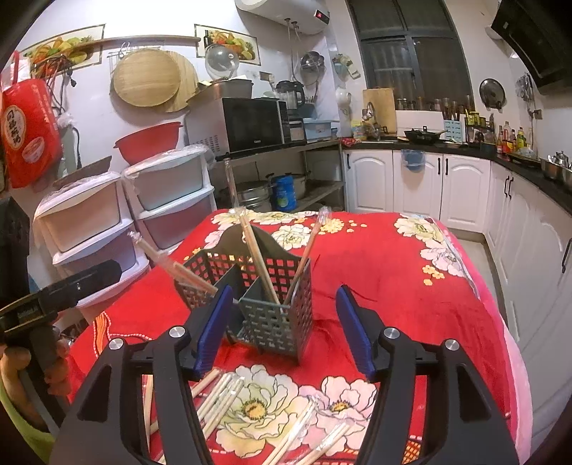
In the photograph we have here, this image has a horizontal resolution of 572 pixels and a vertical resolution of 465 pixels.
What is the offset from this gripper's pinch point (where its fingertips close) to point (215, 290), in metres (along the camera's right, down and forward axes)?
(-0.077, 0.025, 0.100)

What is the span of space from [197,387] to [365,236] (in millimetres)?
467

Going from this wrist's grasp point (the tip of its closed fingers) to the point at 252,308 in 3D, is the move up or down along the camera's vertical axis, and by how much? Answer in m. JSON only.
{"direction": "down", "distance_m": 0.045}

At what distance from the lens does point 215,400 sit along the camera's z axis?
0.200m

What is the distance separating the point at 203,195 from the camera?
2.600 ft

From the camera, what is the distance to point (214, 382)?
0.228 metres

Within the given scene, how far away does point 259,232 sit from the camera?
27.3 centimetres

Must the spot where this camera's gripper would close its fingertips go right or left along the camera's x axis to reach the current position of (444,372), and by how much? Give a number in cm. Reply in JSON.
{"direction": "right", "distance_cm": 5.4}

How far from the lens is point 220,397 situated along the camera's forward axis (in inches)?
8.04

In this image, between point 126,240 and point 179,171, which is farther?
point 179,171

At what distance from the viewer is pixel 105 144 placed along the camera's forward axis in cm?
68.3

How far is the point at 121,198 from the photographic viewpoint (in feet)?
1.994

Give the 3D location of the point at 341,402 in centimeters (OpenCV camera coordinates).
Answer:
(6.5, 19.0, 19.0)

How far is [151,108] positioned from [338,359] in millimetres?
1210

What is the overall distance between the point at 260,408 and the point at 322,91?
7.346 ft

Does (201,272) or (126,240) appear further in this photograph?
(126,240)

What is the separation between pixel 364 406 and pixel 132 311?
457 millimetres

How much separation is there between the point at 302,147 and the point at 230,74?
672 mm

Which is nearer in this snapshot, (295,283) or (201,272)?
(295,283)

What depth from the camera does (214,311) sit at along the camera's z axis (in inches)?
3.66

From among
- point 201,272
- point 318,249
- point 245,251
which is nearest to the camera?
point 245,251

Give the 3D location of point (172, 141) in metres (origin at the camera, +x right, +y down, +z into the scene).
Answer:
(-0.433, -0.363, 0.719)

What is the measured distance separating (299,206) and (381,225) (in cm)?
79.1

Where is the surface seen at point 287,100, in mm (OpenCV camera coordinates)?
(20, -825, 1165)

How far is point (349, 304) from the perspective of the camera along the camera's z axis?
0.098 m

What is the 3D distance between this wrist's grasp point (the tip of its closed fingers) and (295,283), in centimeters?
10.3

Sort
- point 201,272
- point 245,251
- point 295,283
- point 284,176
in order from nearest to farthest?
point 295,283, point 245,251, point 201,272, point 284,176
